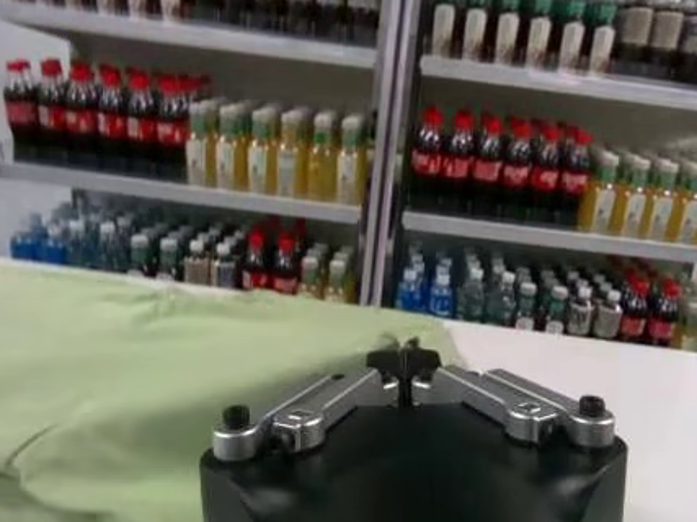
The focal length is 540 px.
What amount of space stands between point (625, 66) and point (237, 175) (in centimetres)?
96.2

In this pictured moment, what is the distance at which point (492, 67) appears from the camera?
119.6cm

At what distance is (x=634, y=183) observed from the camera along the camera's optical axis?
48.48 inches

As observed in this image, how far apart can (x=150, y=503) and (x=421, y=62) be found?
1.118 metres

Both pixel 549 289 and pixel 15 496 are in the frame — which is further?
pixel 549 289

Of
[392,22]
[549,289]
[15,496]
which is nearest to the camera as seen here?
[15,496]

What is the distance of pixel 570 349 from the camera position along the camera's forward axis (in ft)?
1.487

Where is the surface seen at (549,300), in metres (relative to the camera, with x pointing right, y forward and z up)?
(0.506, 1.306, -0.101)

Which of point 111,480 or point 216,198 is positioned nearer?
point 111,480

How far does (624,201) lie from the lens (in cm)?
123.8

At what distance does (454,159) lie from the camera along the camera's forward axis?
4.171 feet

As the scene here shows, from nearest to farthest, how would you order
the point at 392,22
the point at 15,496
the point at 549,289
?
the point at 15,496 < the point at 392,22 < the point at 549,289

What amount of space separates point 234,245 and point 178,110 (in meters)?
0.350

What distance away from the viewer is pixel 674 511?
270 millimetres

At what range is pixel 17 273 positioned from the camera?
51.0 centimetres

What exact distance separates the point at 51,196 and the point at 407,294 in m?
1.062

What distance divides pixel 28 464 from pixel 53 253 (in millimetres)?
1281

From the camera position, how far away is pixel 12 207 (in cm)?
149.3

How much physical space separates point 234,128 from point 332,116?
23.4cm

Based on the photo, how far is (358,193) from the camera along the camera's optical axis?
4.314 feet

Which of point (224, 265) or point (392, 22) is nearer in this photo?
point (392, 22)

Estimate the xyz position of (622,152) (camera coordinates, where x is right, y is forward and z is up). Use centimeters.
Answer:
(69.2, 129.3, 27.5)

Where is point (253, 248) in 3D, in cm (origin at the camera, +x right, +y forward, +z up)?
(-23.1, 138.2, 2.9)
